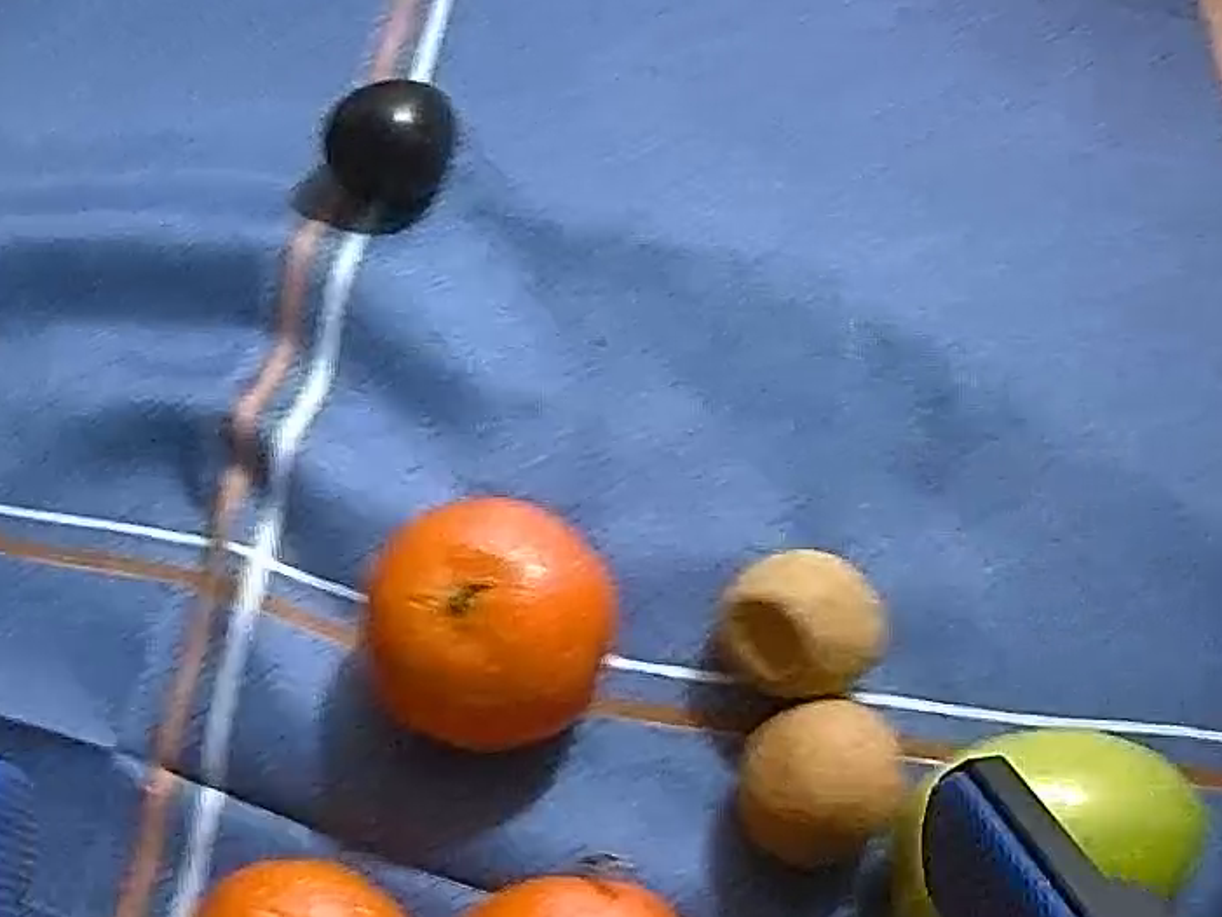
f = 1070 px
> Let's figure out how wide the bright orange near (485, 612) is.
0.038 metres
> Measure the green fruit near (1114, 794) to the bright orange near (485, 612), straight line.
0.098 metres
